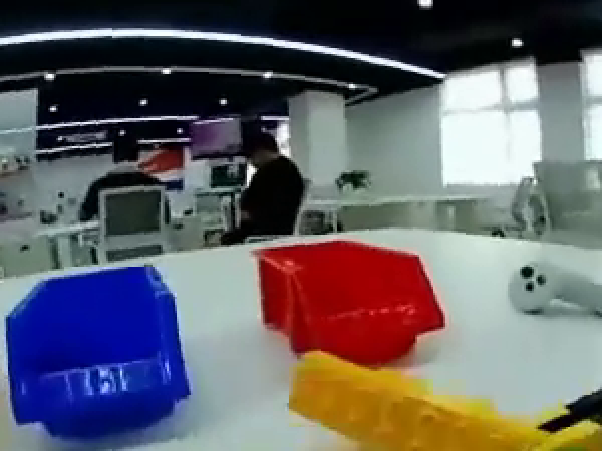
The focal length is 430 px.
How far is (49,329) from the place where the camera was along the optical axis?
11.54 inches

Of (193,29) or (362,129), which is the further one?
(362,129)

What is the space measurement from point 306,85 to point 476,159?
2.610 metres

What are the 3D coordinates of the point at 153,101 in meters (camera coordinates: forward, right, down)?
(5.504, -2.068, -1.765)

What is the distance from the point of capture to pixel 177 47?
4.285 m

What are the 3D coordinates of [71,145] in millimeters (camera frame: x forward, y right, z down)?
(5064, -3110, -1148)

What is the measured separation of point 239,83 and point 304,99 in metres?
0.941

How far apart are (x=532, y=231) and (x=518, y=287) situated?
13.393 feet

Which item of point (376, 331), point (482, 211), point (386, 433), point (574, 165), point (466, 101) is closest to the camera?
point (386, 433)

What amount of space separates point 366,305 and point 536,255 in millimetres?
518

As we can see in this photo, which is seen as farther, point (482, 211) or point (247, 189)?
point (482, 211)

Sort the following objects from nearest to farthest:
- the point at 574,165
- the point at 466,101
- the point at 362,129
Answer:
the point at 574,165 < the point at 466,101 < the point at 362,129

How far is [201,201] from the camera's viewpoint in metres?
3.525

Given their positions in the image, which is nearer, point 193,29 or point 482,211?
point 193,29

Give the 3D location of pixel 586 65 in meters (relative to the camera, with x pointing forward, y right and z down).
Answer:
(3.850, 3.242, -1.985)

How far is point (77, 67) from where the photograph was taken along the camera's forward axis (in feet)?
13.579

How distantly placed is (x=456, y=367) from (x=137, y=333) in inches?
10.76

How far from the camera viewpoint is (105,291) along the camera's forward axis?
354 mm

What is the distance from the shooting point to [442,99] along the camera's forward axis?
5.399m

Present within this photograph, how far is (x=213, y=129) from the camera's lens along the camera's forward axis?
10.750 feet

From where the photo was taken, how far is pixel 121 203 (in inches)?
96.35

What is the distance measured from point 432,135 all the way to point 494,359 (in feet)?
18.165

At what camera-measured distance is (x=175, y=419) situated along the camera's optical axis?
0.801 feet
